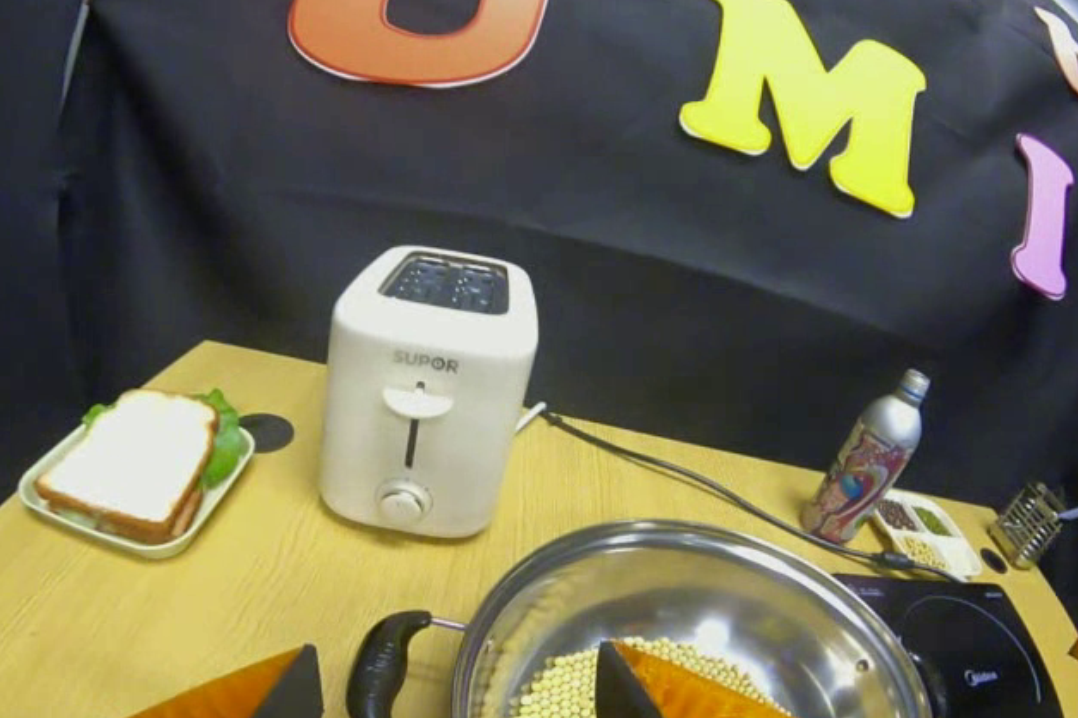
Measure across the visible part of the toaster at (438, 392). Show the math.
True size ≈ 11.0 cm
Endpoints: (326, 375), (523, 406)
Apparent size = √((523 − 326)² + (406 − 375)²) = 199 px
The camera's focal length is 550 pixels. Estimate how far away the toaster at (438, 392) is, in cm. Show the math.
Depth = focal length × true size ÷ apparent size = 550 × 11.0 ÷ 199 = 30.4 cm
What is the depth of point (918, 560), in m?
0.358
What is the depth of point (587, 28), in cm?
42.0
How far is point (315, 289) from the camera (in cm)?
57.3
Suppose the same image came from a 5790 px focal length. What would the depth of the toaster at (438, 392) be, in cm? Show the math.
Depth = focal length × true size ÷ apparent size = 5790 × 11.0 ÷ 199 = 320.1 cm
